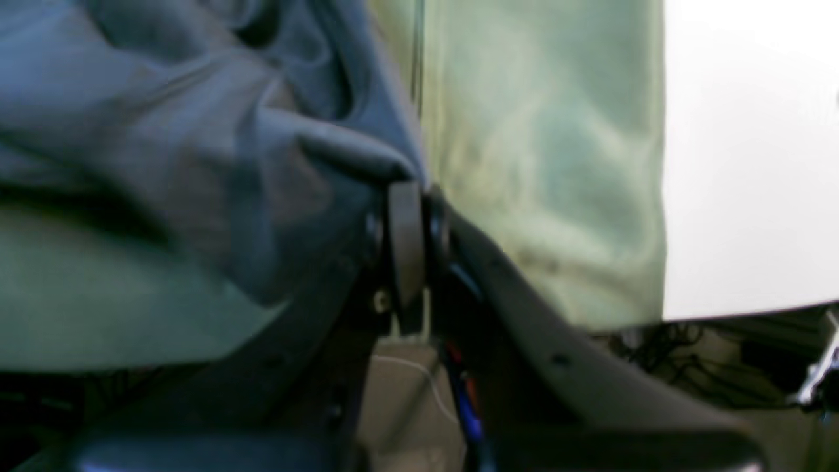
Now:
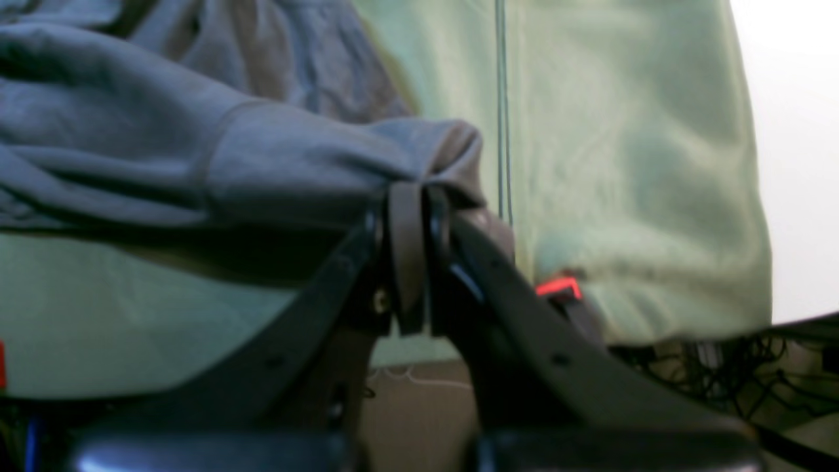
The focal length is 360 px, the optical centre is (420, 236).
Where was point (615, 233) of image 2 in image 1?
[521, 220]
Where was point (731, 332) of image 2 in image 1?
[625, 326]
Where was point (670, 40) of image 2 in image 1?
[599, 21]
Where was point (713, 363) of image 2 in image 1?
[634, 344]
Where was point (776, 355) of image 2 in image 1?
[691, 340]
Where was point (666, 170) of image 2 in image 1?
[579, 159]
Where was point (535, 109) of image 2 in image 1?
[451, 80]
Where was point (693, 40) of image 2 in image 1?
[621, 24]
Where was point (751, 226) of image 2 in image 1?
[653, 222]
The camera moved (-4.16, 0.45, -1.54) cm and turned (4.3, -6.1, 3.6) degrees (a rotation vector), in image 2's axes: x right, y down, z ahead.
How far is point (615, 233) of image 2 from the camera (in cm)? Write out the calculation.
Same point in image 1: (521, 220)
Lens distortion: small
Without the rotation = (521, 220) rotated by (-4.3, 6.1, -3.6) degrees = (563, 239)
Disparity in x = 563 - 615 = -52 px
Pixels from centre = 563 - 420 = 143 px
Depth = (focal length * move right - pixels from centre * move ahead) / disparity = (360 * (-4.16) - 143 * (-1.54)) / (-52) = (-1497.6 - (-220.22)) / (-52) = -1277.38 / (-52) = 24.6 cm
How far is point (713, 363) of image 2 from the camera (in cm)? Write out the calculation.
Same point in image 1: (634, 344)
Lens distortion: small
Without the rotation = (634, 344) rotated by (-4.3, 6.1, -3.6) degrees = (704, 367)
Disparity in x = 704 - 713 = -9 px, too small to triangulate
Depth by eye ~ 91.8 cm
